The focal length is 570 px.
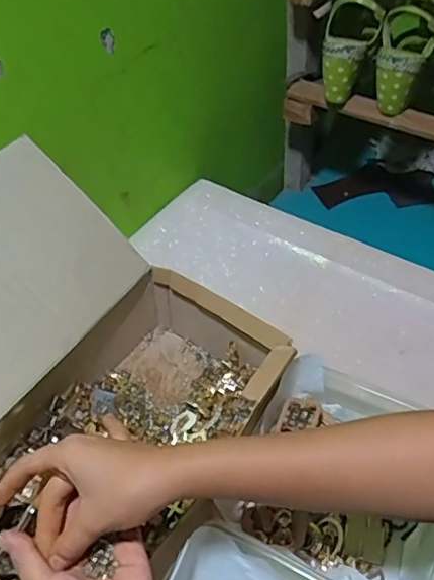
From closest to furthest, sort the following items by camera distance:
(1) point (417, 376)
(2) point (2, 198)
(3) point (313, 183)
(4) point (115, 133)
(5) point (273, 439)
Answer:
(5) point (273, 439) → (2) point (2, 198) → (1) point (417, 376) → (4) point (115, 133) → (3) point (313, 183)

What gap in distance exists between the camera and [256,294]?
2.458 feet

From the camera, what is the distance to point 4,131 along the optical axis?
23.49 inches

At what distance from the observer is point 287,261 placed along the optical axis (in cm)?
79.0

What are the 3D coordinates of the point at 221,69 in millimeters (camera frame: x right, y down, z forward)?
(9, -372, 981)

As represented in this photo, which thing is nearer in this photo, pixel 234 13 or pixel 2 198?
pixel 2 198

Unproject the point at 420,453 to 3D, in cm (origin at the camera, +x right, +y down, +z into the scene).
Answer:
(12.6, 10.1, 34.1)

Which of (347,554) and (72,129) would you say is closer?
(347,554)

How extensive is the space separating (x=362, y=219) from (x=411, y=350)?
460 millimetres

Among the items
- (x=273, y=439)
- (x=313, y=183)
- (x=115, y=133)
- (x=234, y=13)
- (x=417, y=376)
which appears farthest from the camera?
(x=313, y=183)

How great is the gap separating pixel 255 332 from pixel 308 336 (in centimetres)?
13.6

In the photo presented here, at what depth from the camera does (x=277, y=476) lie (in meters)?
0.357

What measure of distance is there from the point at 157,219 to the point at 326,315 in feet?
0.947

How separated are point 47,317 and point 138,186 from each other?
1.006ft

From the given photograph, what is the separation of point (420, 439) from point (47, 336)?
376 mm

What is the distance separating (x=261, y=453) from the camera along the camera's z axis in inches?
14.22

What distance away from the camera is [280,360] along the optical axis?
1.821 feet

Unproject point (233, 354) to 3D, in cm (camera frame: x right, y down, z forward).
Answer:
(1.9, 7.3, 63.8)

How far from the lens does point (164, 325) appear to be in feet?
2.374

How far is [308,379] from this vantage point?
0.606 metres

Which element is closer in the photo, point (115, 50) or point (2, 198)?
point (2, 198)

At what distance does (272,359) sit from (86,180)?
0.358 meters

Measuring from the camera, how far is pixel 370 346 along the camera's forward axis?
0.687 meters
